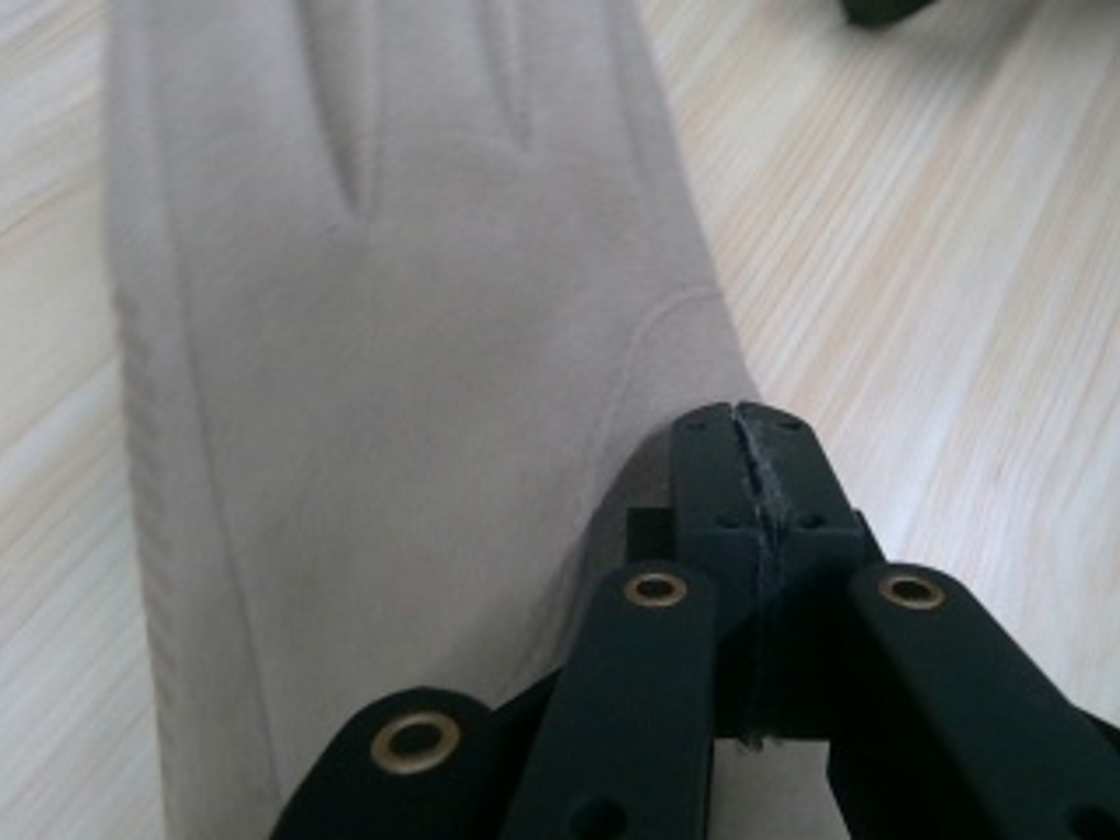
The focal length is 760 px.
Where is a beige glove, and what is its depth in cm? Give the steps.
Pixel: (425, 306)
Edge pixels: (132, 424), (741, 364)
Apparent size = √((741 - 132)² + (424 - 364)²) = 612 px
True size ≈ 8.9 cm
Depth = focal length · true size / apparent size = 760 · 8.9 / 612 = 11.1 cm
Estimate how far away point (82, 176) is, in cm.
13.0
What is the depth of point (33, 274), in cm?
12.2
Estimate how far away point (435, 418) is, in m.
0.107
